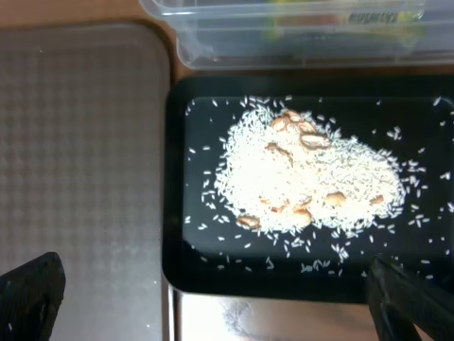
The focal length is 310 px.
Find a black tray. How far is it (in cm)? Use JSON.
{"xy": [378, 103], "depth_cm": 27.8}
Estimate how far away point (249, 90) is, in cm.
28.3
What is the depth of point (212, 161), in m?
0.295
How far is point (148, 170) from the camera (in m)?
0.303
